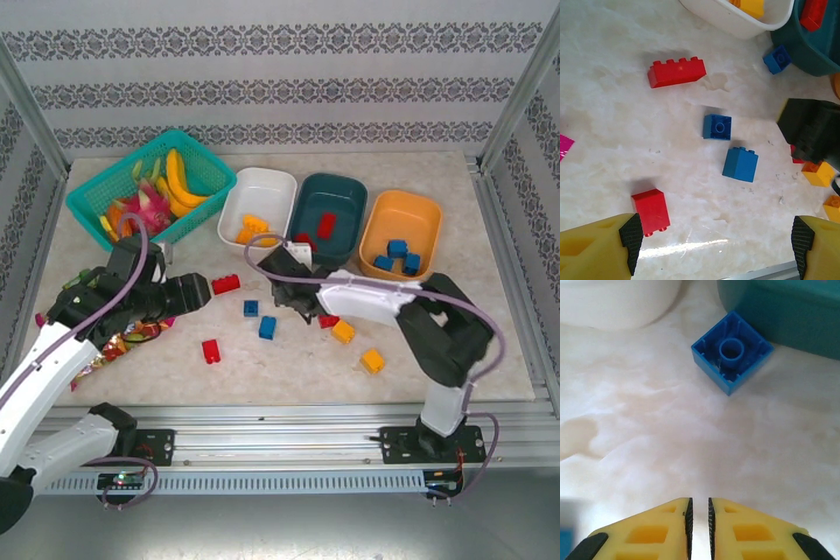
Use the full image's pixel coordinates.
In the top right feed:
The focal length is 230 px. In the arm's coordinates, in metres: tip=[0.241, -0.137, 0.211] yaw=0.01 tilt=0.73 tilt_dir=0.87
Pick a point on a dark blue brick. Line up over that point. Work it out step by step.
Dark blue brick: at (717, 126)
Going straight down, the gripper lands at: (630, 181)
Gap right in the picture: about 0.105 m
Gap up in the picture: about 0.070 m
Picture right, in the arm's axes = (cos(yaw), sin(yaw)) = (cos(0.01), sin(0.01)) = (1.000, 0.010)
Picture up, in the arm's axes = (-sin(yaw), cos(yaw)) = (-0.010, 1.000)
Move = gap right * picture right + gap up * picture up = 0.105 * (1.000, 0.010) + 0.070 * (-0.010, 1.000) = (0.104, 0.071) m
Goal = tip + move = (0.241, -0.137) + (0.104, 0.071) = (0.345, -0.066) m
Distance to move = sqrt(0.104^2 + 0.071^2) = 0.126 m
Lined up already (within 0.02 m)? 0.126 >= 0.02, so no
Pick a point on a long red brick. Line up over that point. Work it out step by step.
Long red brick: at (676, 72)
Going straight down, the gripper lands at: (630, 181)
Gap right in the picture: about 0.041 m
Gap up in the picture: about 0.128 m
Picture right, in the arm's axes = (cos(yaw), sin(yaw)) = (cos(0.01), sin(0.01)) = (1.000, 0.010)
Picture up, in the arm's axes = (-sin(yaw), cos(yaw)) = (-0.010, 1.000)
Move = gap right * picture right + gap up * picture up = 0.041 * (1.000, 0.010) + 0.128 * (-0.010, 1.000) = (0.040, 0.128) m
Goal = tip + move = (0.241, -0.137) + (0.040, 0.128) = (0.281, -0.009) m
Distance to move = sqrt(0.040^2 + 0.128^2) = 0.134 m
Lined up already (within 0.02 m)? 0.134 >= 0.02, so no
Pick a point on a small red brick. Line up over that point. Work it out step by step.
Small red brick: at (651, 210)
Going straight down, the gripper lands at: (630, 181)
Gap right in the picture: about 0.017 m
Gap up in the picture: about -0.028 m
Picture right, in the arm's axes = (cos(yaw), sin(yaw)) = (cos(0.01), sin(0.01)) = (1.000, 0.010)
Picture up, in the arm's axes = (-sin(yaw), cos(yaw)) = (-0.010, 1.000)
Move = gap right * picture right + gap up * picture up = 0.017 * (1.000, 0.010) + (-0.028) * (-0.010, 1.000) = (0.017, -0.028) m
Goal = tip + move = (0.241, -0.137) + (0.017, -0.028) = (0.258, -0.165) m
Distance to move = sqrt(0.017^2 + (-0.028)^2) = 0.033 m
Lined up already (within 0.02 m)? 0.033 >= 0.02, so no
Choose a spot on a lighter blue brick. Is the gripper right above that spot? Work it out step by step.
Lighter blue brick: at (740, 164)
Going straight down, the gripper lands at: (630, 181)
Gap right in the picture: about 0.131 m
Gap up in the picture: about 0.021 m
Picture right, in the arm's axes = (cos(yaw), sin(yaw)) = (cos(0.01), sin(0.01)) = (1.000, 0.010)
Picture up, in the arm's axes = (-sin(yaw), cos(yaw)) = (-0.010, 1.000)
Move = gap right * picture right + gap up * picture up = 0.131 * (1.000, 0.010) + 0.021 * (-0.010, 1.000) = (0.131, 0.022) m
Goal = tip + move = (0.241, -0.137) + (0.131, 0.022) = (0.372, -0.115) m
Distance to move = sqrt(0.131^2 + 0.022^2) = 0.133 m
Lined up (within 0.02 m)? 0.133 >= 0.02, so no
